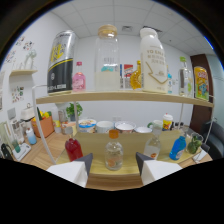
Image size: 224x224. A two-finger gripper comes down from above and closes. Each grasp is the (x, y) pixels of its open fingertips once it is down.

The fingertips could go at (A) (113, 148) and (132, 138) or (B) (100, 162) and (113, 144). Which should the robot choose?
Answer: B

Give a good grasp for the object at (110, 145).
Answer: [[101, 156], [124, 150]]

